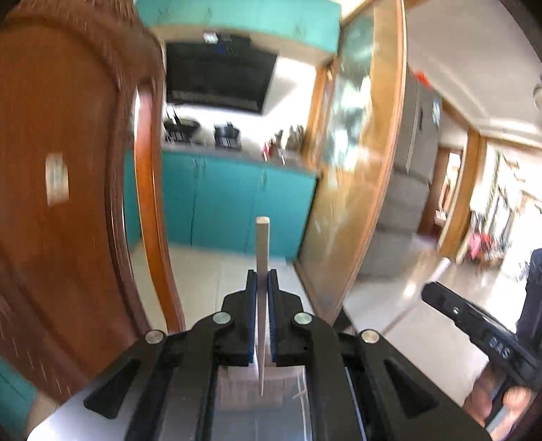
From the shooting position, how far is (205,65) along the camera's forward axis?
134.4 cm

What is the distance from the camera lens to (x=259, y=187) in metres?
1.507

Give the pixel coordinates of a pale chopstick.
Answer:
[263, 237]

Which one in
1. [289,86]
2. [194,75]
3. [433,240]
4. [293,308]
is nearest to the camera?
[293,308]

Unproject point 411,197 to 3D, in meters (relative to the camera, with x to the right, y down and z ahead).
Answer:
(1.189, -0.199, 1.561)

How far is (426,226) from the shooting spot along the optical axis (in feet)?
12.575

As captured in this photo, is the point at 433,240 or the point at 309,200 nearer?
the point at 309,200

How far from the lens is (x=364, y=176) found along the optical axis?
102.1 centimetres

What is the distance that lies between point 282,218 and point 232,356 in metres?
1.554

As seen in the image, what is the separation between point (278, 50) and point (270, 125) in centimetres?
73.2

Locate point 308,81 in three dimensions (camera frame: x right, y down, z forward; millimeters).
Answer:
(374, -1344, 1778)

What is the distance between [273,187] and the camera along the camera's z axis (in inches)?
59.91

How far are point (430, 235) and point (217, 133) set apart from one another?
4.770 metres

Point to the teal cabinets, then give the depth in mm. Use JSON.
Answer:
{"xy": [227, 203], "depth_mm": 1502}

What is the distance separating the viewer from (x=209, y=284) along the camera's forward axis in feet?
4.303

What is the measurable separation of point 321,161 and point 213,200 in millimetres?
862

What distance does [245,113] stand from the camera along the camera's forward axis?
5.835 feet

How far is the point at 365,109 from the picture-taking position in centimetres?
103.7

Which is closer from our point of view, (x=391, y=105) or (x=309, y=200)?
(x=391, y=105)
